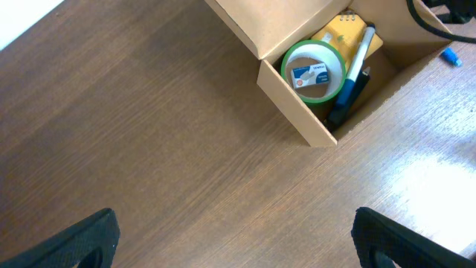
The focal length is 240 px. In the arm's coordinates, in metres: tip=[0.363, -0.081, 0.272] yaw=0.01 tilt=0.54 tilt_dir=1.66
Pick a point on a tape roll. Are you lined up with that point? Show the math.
Tape roll: at (313, 49)
Where the gripper would land: (246, 171)
Offset right in the image ≈ 0.099 m
Offset up in the image ≈ 0.182 m
Image right, in the arm's axes = (cos(yaw), sin(yaw)) = (cos(0.01), sin(0.01)) = (1.000, 0.010)
Image up, in the arm's axes = (-sin(yaw), cos(yaw)) = (-0.010, 1.000)
Move = offset right × image right + offset up × image up = 0.099 × (1.000, 0.010) + 0.182 × (-0.010, 1.000) = (0.097, 0.183) m
Goal = tip + move = (0.363, -0.081) + (0.097, 0.183) = (0.460, 0.102) m
Length of the move = √(0.097² + 0.183²) = 0.207 m
Lined up (within 0.02 m)? 0.207 ≥ 0.02, so no
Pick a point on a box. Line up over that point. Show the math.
Box: at (270, 24)
Where the gripper would land: (246, 171)
Offset right in the image ≈ 0.030 m
Offset up in the image ≈ 0.182 m
Image right, in the arm's axes = (cos(yaw), sin(yaw)) = (cos(0.01), sin(0.01)) = (1.000, 0.010)
Image up, in the arm's axes = (-sin(yaw), cos(yaw)) = (-0.010, 1.000)
Move = offset right × image right + offset up × image up = 0.030 × (1.000, 0.010) + 0.182 × (-0.010, 1.000) = (0.028, 0.182) m
Goal = tip + move = (0.363, -0.081) + (0.028, 0.182) = (0.391, 0.101) m
Length of the move = √(0.028² + 0.182²) = 0.184 m
Lined up to begin with (within 0.02 m)? 0.184 ≥ 0.02, so no
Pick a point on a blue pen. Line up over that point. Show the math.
Blue pen: at (358, 62)
Where the gripper would land: (246, 171)
Offset right in the image ≈ 0.159 m
Offset up in the image ≈ 0.158 m
Image right, in the arm's axes = (cos(yaw), sin(yaw)) = (cos(0.01), sin(0.01)) = (1.000, 0.010)
Image up, in the arm's axes = (-sin(yaw), cos(yaw)) = (-0.010, 1.000)
Move = offset right × image right + offset up × image up = 0.159 × (1.000, 0.010) + 0.158 × (-0.010, 1.000) = (0.157, 0.160) m
Goal = tip + move = (0.363, -0.081) + (0.157, 0.160) = (0.520, 0.079) m
Length of the move = √(0.157² + 0.160²) = 0.224 m
Lined up to begin with (within 0.02 m)? 0.224 ≥ 0.02, so no
